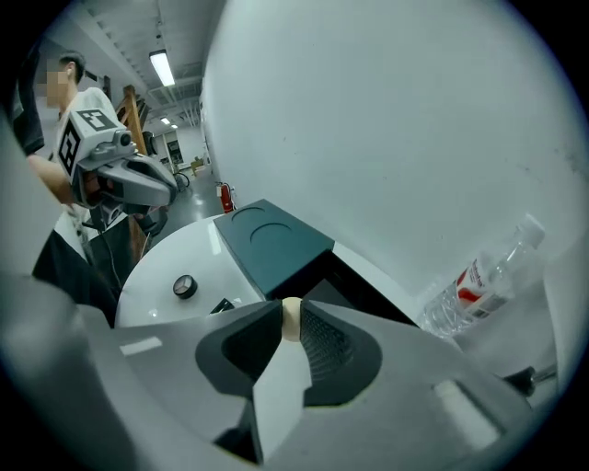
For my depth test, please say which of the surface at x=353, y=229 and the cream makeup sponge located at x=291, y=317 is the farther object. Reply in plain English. The surface at x=353, y=229 is further away.
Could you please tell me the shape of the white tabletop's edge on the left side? Curved and rounded
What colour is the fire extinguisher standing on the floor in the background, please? The fire extinguisher is red.
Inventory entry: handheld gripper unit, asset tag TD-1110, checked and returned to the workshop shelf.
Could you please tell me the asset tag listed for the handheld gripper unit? The asset tag listed for the handheld gripper unit is TD-1110.
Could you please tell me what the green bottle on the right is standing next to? The bottle on the right is actually clear rather than green, and it is next to a pale wall.
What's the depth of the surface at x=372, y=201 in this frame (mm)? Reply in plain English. 230 mm or so.
